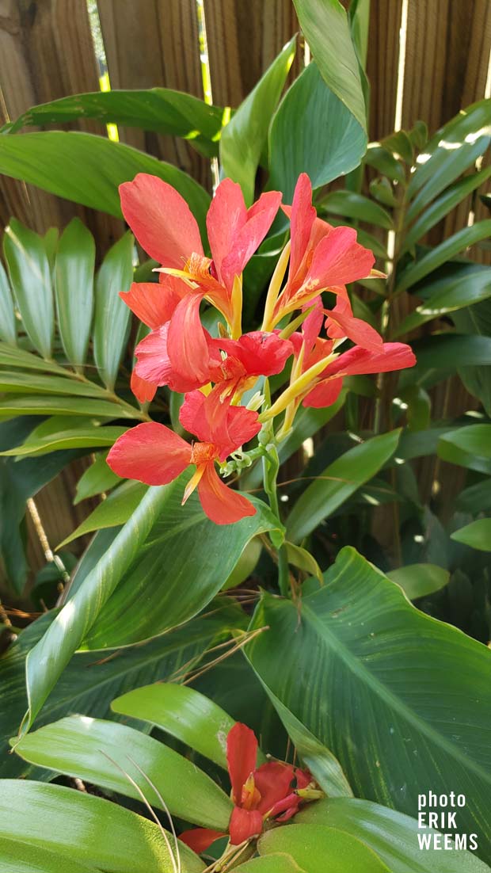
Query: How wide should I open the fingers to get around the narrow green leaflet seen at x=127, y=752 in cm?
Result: 4.7cm
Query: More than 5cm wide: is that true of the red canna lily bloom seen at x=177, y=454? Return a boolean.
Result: true
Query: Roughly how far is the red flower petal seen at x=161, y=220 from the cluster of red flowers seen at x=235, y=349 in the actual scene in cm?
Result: 11.5cm
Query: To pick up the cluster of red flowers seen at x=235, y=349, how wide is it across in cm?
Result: 20.1cm
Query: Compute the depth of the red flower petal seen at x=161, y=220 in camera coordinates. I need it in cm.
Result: 52.5cm
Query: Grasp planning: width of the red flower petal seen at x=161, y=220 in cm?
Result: 4.2cm
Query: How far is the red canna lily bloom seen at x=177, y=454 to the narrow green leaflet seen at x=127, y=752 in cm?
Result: 22.9cm
